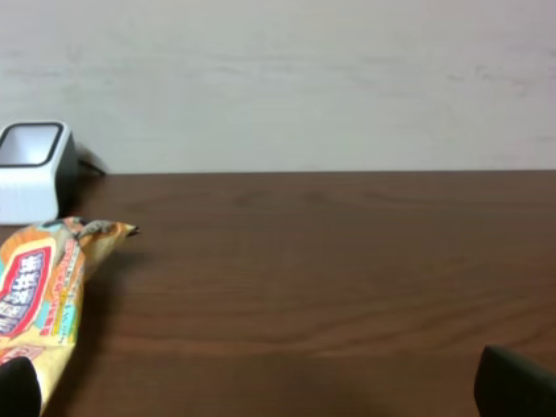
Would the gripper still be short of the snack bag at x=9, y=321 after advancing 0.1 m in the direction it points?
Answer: Yes
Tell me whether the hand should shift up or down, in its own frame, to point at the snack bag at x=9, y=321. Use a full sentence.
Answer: In the tool frame, the vertical direction toward the snack bag at x=9, y=321 is down.
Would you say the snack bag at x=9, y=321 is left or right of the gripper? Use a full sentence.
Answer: The snack bag at x=9, y=321 is positioned to the gripper's left.
